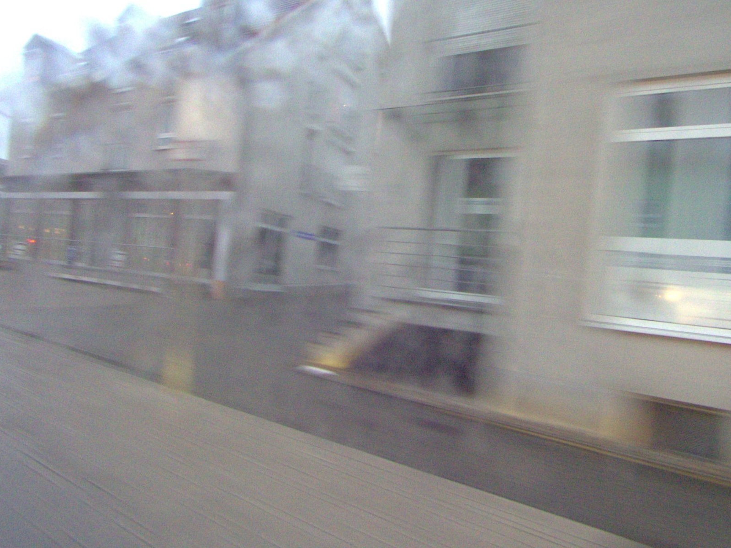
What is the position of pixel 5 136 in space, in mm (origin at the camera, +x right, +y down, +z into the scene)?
(-15474, -5663, 19356)

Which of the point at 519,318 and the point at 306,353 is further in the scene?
the point at 306,353

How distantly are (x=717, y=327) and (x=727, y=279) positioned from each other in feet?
1.48

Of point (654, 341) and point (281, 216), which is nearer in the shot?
point (654, 341)

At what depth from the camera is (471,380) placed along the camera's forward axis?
739cm

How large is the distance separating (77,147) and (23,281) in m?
6.08

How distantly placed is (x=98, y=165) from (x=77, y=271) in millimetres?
4497

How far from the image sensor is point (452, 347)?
7669mm

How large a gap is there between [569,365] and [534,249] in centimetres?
126

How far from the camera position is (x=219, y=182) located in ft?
44.0

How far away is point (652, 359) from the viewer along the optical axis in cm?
449

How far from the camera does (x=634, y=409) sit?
4.67m

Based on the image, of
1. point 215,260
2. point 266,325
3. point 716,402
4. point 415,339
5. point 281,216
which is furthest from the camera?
point 281,216

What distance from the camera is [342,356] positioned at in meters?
6.67

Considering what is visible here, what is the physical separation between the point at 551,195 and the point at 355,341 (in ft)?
10.4

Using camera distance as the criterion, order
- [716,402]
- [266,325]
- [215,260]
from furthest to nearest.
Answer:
[215,260], [266,325], [716,402]

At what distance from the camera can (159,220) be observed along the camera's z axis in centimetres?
1482

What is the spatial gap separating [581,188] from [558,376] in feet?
6.42

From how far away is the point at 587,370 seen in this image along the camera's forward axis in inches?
187

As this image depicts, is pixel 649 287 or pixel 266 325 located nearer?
pixel 649 287

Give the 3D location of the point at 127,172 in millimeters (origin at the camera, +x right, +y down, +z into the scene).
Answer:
(-8293, -3386, 15688)

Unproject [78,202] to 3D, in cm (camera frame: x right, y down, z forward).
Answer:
(-1090, -258, 1708)

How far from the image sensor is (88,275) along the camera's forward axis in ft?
46.2
